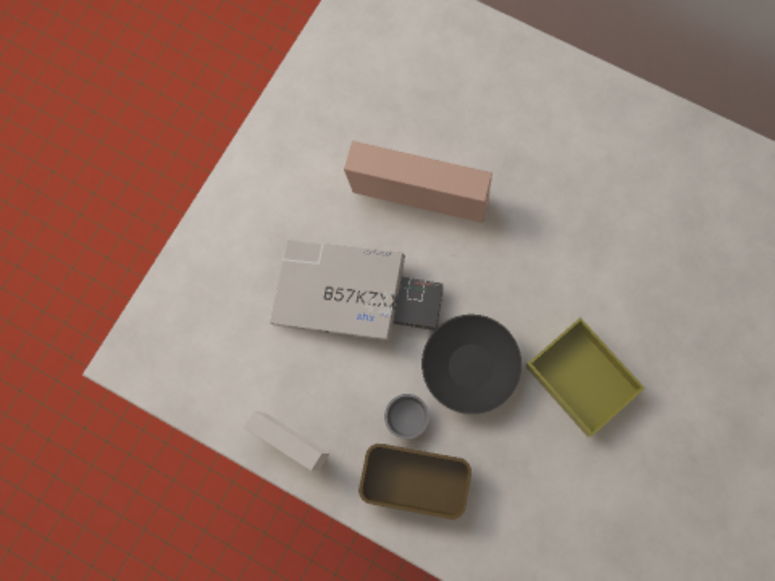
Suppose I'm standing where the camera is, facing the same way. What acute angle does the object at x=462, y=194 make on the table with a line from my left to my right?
15 degrees

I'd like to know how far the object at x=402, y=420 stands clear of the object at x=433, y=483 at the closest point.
1cm

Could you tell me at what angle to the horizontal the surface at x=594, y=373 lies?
0 degrees

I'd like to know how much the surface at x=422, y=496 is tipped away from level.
0 degrees

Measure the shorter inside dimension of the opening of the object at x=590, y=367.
7cm

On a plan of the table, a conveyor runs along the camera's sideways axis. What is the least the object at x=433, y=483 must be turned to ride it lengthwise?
11 degrees

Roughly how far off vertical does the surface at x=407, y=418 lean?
90 degrees

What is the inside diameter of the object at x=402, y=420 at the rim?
4cm

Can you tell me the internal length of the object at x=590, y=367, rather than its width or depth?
10cm

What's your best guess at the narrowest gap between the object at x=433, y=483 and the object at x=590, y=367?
12cm

